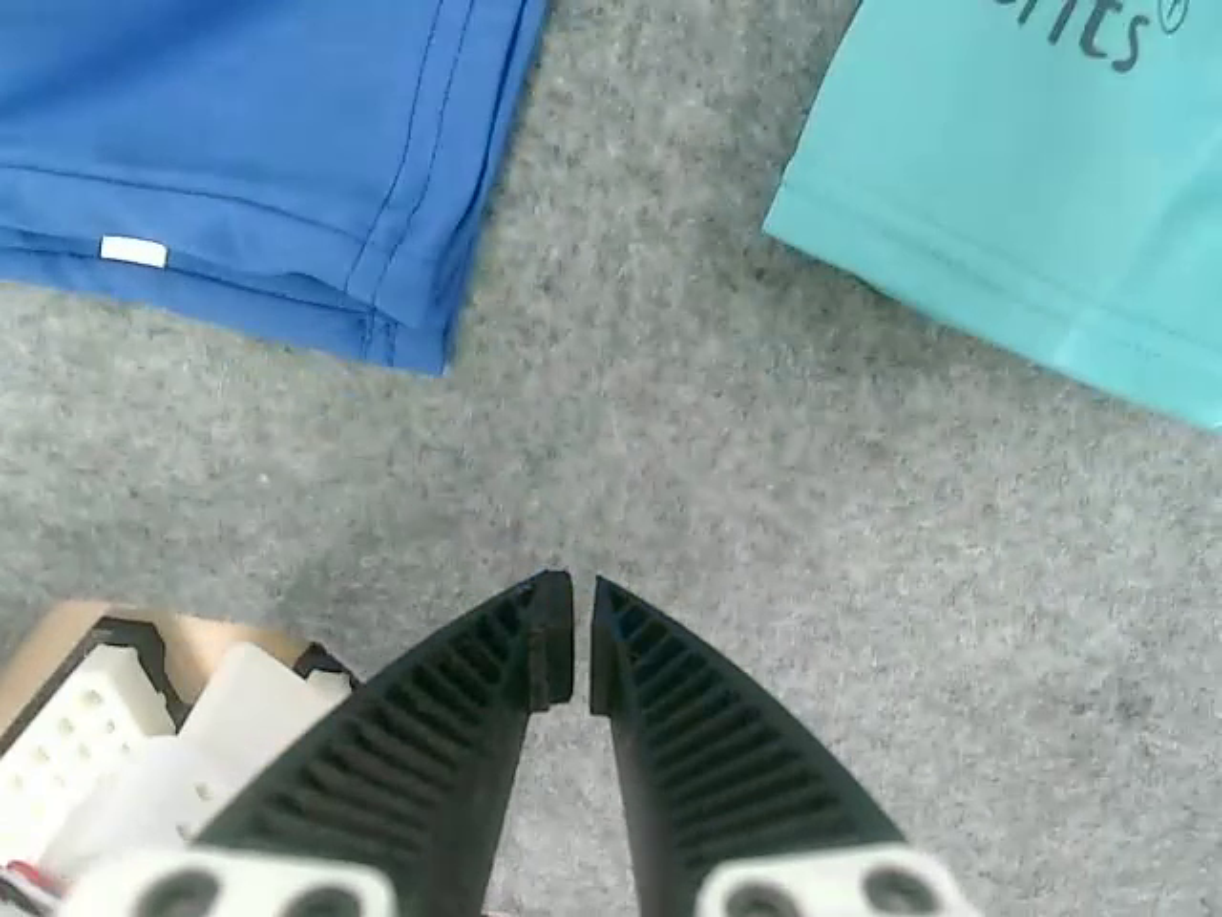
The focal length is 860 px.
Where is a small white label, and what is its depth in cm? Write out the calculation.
Location: (132, 251)
Endpoints: (101, 246), (168, 257)
Apparent size = √((168 − 101)² + (257 − 246)²) = 68 px
True size ≈ 1.6 cm
Distance from the camera = focal length × true size / apparent size = 860 × 1.6 / 68 = 20.2 cm
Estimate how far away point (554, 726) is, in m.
0.259
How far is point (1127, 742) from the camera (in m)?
0.289
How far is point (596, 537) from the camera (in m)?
0.243
